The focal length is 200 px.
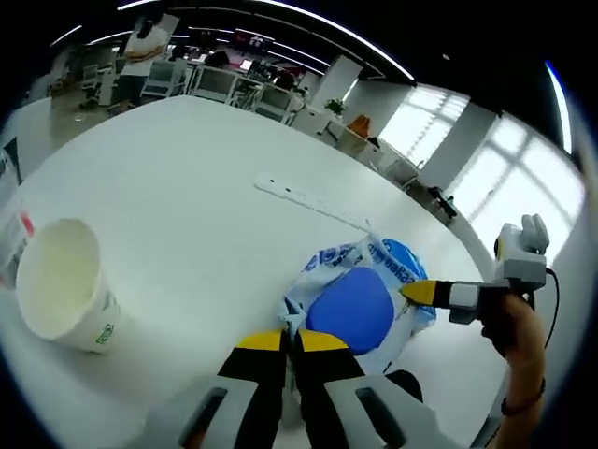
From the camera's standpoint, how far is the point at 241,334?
0.097m

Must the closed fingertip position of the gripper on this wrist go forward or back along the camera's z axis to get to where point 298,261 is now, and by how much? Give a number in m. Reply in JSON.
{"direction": "forward", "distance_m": 0.032}

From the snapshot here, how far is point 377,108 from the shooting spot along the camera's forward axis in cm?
375.3

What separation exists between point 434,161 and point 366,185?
2.915m

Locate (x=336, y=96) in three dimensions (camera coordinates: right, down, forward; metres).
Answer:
(0.977, -3.576, 4.034)

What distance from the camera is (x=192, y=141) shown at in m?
0.209

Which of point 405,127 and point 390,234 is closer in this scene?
point 390,234

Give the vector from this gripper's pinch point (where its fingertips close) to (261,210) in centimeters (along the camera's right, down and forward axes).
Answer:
(-3.1, -7.5, 5.3)

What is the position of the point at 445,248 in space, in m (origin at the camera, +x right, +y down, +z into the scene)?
(0.434, 0.031, 0.468)

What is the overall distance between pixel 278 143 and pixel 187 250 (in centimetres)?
28.5

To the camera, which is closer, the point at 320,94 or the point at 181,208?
the point at 181,208

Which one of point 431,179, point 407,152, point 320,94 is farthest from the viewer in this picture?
point 320,94

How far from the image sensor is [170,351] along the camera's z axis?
0.230 ft

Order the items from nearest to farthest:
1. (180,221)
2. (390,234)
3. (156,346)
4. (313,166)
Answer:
(156,346)
(180,221)
(390,234)
(313,166)

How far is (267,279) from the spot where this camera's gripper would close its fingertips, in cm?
3.0

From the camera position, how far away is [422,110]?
105.19 inches

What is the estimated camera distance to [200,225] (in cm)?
13.2

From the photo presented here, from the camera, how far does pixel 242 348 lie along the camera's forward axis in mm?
80

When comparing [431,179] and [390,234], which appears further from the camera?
[431,179]

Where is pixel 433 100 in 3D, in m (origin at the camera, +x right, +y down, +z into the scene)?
(2.598, -2.644, 2.444)

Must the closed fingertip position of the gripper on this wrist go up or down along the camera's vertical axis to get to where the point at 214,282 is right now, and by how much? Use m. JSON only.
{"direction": "up", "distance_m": 0.024}

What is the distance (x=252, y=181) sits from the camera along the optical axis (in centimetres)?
20.4

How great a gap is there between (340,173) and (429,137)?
11.429 ft

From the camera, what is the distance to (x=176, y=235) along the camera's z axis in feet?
0.382

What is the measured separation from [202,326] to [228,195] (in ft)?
0.389

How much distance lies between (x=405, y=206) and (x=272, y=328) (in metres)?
0.529

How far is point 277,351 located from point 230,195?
5.40 inches
